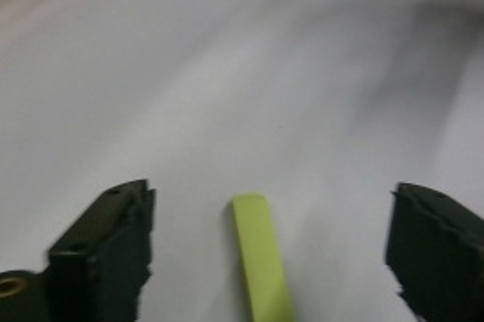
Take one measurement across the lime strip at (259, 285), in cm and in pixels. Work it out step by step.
Real size ≈ 1.4 cm
Edge pixels: (245, 288), (285, 281)
Size in pixels = √((285 - 245)² + (288 - 281)²) = 41 px
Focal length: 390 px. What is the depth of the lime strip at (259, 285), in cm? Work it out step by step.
Depth = focal length · real size / size in pixels = 390 · 1.4 / 41 = 13.3 cm
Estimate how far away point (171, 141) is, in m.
0.17
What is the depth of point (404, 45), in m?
0.23
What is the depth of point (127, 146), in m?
0.17
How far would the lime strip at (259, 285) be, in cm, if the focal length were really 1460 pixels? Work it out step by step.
Depth = focal length · real size / size in pixels = 1460 · 1.4 / 41 = 49.9 cm
